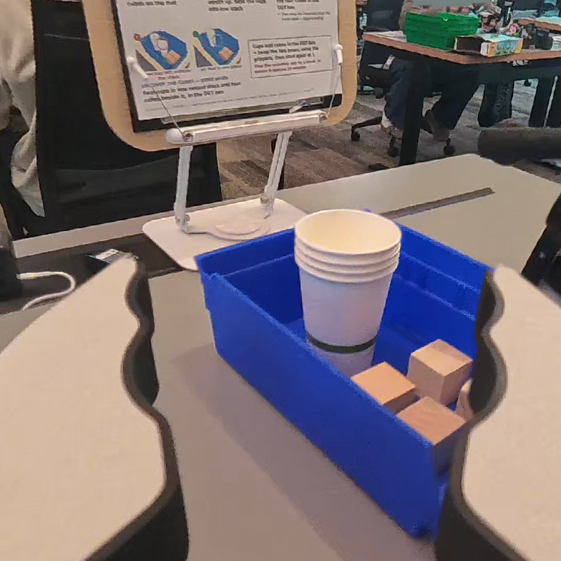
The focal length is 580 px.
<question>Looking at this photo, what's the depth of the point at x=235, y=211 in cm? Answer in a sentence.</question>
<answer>The depth of the point at x=235, y=211 is 84.7 centimeters.</answer>
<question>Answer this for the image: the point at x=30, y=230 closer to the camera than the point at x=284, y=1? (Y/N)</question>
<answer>N</answer>
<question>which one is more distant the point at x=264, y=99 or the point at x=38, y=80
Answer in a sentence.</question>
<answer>Looking at the point at x=264, y=99 and the point at x=38, y=80, the one further back is the point at x=38, y=80.</answer>
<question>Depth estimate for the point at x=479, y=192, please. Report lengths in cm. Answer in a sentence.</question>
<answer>In camera coordinates, the point at x=479, y=192 has a depth of 96.5 centimeters.</answer>
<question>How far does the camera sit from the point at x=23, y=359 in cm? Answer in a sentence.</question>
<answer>The depth of the point at x=23, y=359 is 9.5 centimeters.</answer>
